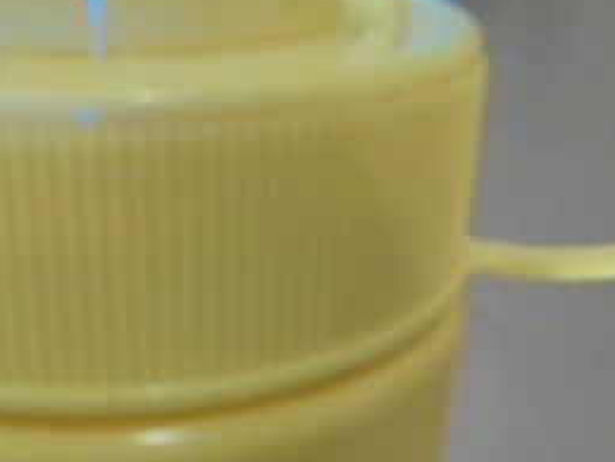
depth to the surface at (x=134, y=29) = 80 mm
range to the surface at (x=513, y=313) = 213 mm
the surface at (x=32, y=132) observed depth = 65 mm
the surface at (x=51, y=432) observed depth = 71 mm
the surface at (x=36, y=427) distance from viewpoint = 71 mm
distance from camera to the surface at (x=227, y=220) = 71 mm
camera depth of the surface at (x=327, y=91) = 79 mm
